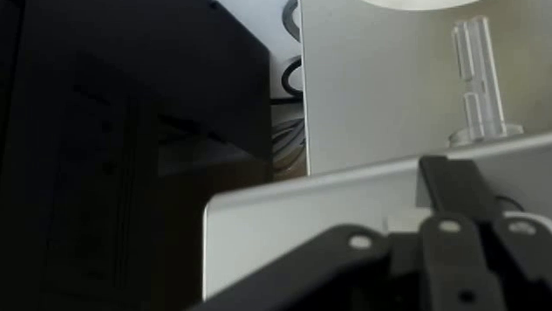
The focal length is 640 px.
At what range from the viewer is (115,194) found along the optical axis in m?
0.384

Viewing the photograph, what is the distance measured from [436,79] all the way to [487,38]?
0.223 feet

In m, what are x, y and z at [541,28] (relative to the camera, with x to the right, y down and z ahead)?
(0.115, -0.055, 0.268)

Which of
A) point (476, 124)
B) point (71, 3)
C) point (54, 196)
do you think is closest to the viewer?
point (476, 124)

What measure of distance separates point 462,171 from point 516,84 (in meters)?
0.131

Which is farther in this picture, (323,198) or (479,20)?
(479,20)

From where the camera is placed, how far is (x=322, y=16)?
320mm

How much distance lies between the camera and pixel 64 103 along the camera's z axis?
35.9cm

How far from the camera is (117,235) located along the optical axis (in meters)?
0.380

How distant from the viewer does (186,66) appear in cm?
48.1

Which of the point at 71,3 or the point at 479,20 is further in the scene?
the point at 71,3

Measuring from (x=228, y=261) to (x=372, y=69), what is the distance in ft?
0.443

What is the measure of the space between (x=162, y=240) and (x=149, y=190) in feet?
0.108

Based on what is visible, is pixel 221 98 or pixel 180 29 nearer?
pixel 180 29

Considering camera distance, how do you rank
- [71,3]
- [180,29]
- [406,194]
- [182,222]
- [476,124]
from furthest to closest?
[180,29], [182,222], [71,3], [476,124], [406,194]

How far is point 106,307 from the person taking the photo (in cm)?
36.1

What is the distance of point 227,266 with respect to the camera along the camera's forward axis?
8.05 inches

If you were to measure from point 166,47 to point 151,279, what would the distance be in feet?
0.534

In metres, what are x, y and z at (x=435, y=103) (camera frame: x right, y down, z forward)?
(0.072, -0.023, 0.281)

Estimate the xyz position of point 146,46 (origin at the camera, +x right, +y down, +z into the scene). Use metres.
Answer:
(-0.086, -0.074, 0.439)

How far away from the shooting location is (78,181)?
35.8 cm

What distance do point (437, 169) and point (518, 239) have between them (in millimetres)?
38

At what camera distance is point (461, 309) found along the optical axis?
93 millimetres
